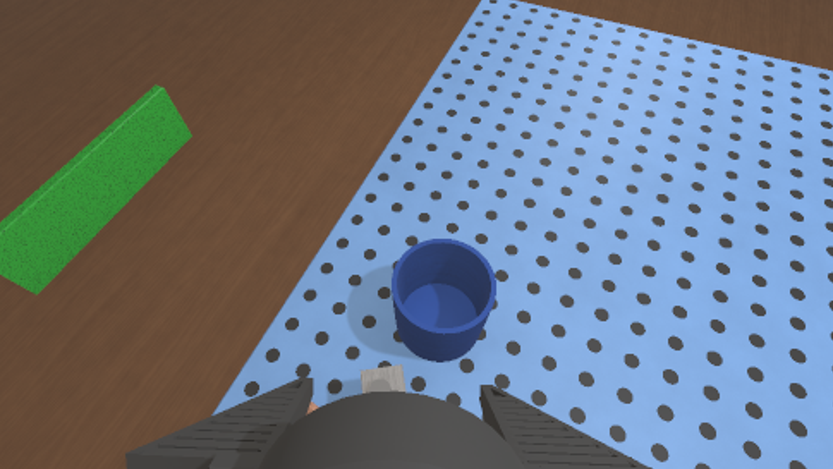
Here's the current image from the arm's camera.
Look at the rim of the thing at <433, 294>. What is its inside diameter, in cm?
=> 8.1
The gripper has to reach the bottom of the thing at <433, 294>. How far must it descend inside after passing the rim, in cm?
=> 8.3
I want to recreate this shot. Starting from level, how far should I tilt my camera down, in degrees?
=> 58
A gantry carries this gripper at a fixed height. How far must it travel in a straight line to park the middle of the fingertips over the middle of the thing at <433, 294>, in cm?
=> 13.0
